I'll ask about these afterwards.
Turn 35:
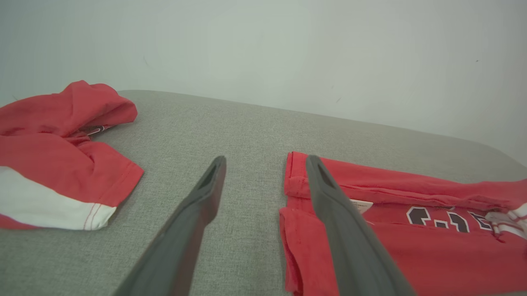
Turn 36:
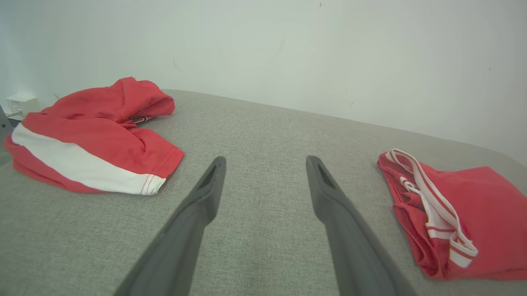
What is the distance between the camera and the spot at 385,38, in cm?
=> 55.1 cm.
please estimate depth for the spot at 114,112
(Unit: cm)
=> 26.8 cm.
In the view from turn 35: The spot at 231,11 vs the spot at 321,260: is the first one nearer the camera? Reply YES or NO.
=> NO.
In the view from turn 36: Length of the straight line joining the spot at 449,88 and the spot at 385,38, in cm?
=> 28.2 cm.
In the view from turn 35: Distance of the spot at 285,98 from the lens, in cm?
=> 62.9 cm.
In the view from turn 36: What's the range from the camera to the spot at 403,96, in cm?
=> 63.5 cm.
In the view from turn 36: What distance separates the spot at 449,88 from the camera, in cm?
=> 60.8 cm.
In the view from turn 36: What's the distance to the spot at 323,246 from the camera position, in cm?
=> 19.9 cm.
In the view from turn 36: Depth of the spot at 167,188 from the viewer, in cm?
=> 22.2 cm.
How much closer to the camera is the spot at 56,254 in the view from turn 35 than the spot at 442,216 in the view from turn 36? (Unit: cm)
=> 7.0 cm.
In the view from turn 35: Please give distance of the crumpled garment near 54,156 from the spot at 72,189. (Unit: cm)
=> 4.8 cm.
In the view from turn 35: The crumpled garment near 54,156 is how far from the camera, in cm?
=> 19.4 cm.
